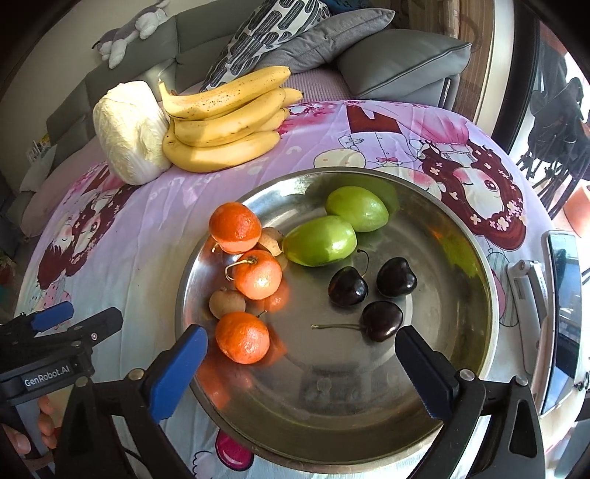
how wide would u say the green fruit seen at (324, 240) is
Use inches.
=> Around 1.3 inches
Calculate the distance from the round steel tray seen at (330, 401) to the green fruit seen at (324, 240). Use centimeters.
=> Around 11.3 centimeters
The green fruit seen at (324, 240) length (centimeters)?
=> Around 5.5 centimeters
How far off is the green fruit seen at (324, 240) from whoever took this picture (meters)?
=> Around 0.159 meters
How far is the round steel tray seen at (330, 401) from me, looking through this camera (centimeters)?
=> Around 12.9 centimeters
